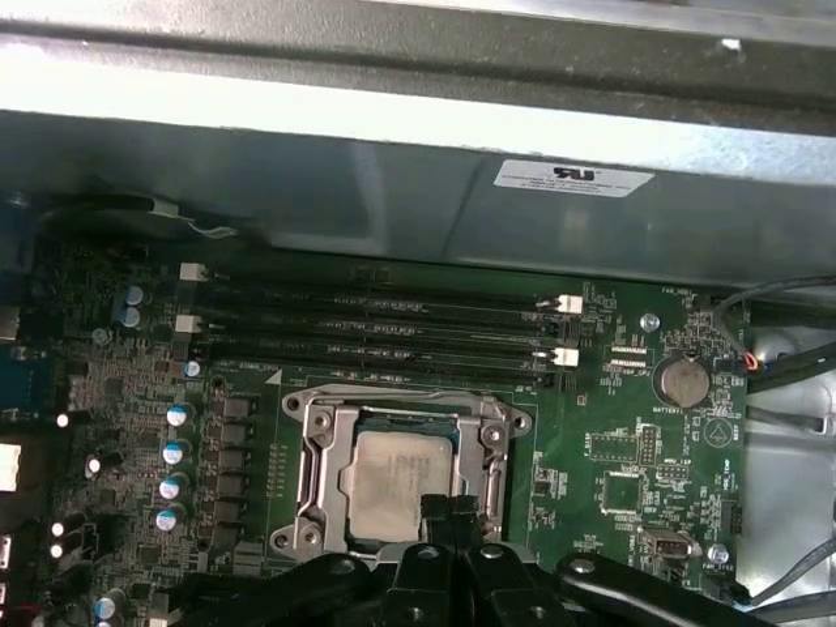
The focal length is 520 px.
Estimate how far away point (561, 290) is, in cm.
21.8
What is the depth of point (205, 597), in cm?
20.3
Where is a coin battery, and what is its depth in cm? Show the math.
Pixel: (681, 380)
Edge pixels: (662, 394), (707, 371)
Apparent span = √((707 - 662)² + (394 - 371)²) = 51 px
Physical span ≈ 2.2 cm
Depth = focal length · physical span / apparent span = 520 · 2.2 / 51 = 22.4 cm
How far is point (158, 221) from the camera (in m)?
0.189
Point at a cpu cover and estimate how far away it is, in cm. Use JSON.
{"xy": [392, 405], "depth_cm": 21.3}
